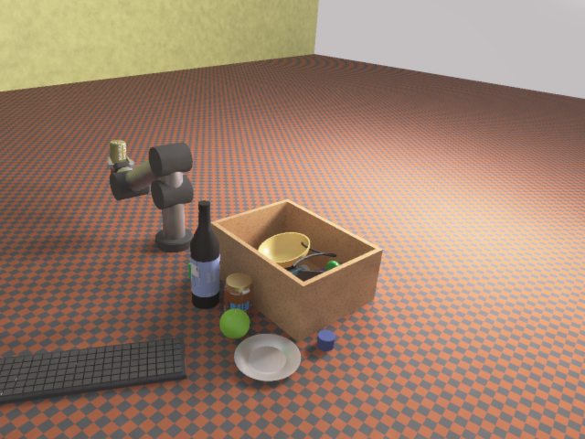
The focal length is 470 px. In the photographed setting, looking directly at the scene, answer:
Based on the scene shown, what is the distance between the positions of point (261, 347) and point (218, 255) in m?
0.263

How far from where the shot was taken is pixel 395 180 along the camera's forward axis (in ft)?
7.411

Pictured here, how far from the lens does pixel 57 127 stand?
103.76 inches

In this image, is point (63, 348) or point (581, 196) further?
point (581, 196)

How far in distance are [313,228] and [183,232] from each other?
0.429m

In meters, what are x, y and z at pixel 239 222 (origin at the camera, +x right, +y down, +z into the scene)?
(-0.162, 0.010, 1.439)

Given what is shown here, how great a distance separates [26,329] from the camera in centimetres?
116.9

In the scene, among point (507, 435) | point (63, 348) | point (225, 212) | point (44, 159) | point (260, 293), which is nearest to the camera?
point (507, 435)

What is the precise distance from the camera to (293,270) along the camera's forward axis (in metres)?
1.406

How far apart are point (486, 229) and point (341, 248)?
29.93 inches

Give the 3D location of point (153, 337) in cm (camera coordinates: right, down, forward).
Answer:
(-34.6, 29.2, 117.7)

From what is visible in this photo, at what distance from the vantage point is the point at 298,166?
2.336m

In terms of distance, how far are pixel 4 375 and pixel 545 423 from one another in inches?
45.88

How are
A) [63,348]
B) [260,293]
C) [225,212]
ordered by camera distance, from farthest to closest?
[225,212] → [260,293] → [63,348]

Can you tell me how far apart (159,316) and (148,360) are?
18.0cm

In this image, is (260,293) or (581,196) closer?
(260,293)

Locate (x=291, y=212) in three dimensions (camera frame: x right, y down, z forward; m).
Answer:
(-0.004, -0.022, 1.547)

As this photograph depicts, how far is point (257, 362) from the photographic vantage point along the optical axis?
1.117 m

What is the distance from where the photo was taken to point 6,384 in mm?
992

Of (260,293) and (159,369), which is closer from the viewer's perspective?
(159,369)

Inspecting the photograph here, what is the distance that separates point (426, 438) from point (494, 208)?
1.323 meters

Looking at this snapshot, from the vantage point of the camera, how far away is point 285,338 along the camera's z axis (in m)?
1.183

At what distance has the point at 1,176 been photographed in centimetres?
199.1
